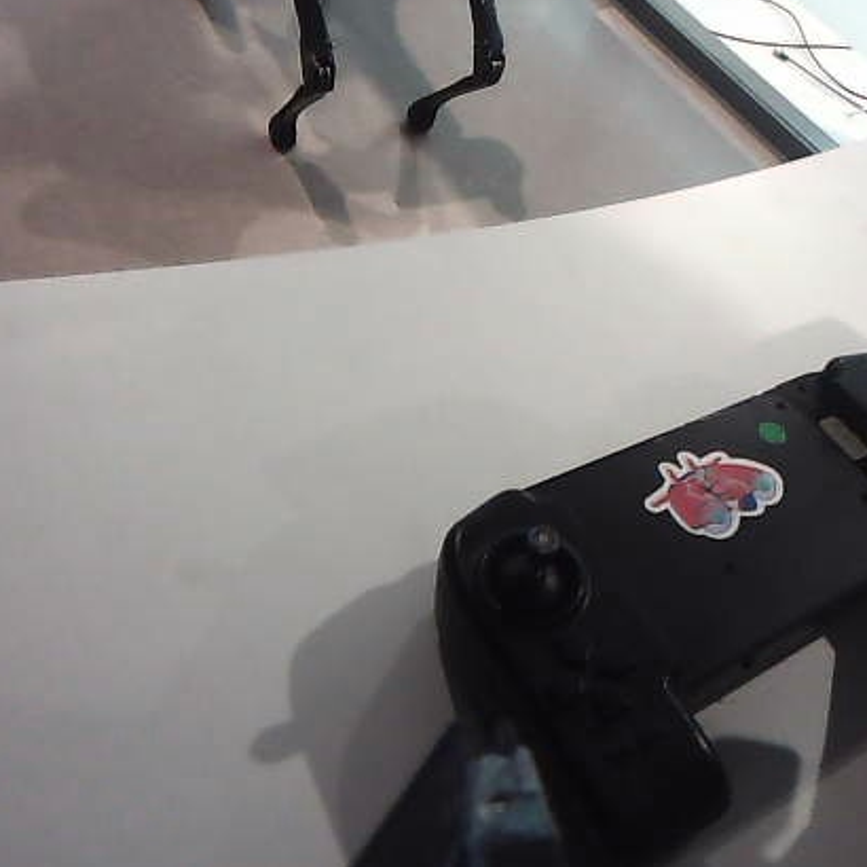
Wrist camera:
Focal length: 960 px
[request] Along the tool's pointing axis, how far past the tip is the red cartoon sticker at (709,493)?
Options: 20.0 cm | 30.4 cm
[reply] 20.0 cm
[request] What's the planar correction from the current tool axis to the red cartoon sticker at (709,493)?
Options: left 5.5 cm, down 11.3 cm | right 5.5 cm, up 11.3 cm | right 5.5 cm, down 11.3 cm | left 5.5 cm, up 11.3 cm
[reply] right 5.5 cm, down 11.3 cm
